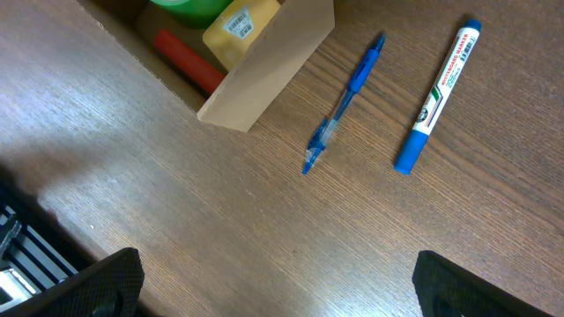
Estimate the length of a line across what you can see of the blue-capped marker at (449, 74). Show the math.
Actual size ~ 14.0 cm
Edge pixels: (402, 172), (475, 20)
Size in the image = sqrt((475 - 402)**2 + (172 - 20)**2) = 169 px
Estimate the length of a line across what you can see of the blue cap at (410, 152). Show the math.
Actual size ~ 3.8 cm
Edge pixels: (401, 171), (420, 132)
Size in the image = sqrt((420 - 401)**2 + (171 - 132)**2) = 43 px
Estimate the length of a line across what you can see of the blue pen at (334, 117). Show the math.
Actual size ~ 13.7 cm
Edge pixels: (304, 165), (384, 39)
Size in the image = sqrt((384 - 304)**2 + (165 - 39)**2) = 149 px
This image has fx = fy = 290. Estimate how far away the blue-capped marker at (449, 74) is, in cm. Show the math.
Depth = focal length * actual size / size in the image = 290 * 14.0 / 169 = 24.0 cm
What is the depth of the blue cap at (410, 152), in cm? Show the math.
Depth = focal length * actual size / size in the image = 290 * 3.8 / 43 = 25.6 cm
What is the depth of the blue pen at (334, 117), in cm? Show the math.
Depth = focal length * actual size / size in the image = 290 * 13.7 / 149 = 26.7 cm
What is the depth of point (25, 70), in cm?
36.0
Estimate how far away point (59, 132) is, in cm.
34.9
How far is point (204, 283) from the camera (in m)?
0.30
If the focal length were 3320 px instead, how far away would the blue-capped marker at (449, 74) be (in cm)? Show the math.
Depth = focal length * actual size / size in the image = 3320 * 14.0 / 169 = 275.0 cm
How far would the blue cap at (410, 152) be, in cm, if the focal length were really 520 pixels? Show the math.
Depth = focal length * actual size / size in the image = 520 * 3.8 / 43 = 46.0 cm
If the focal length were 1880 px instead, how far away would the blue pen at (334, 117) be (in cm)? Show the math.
Depth = focal length * actual size / size in the image = 1880 * 13.7 / 149 = 172.9 cm
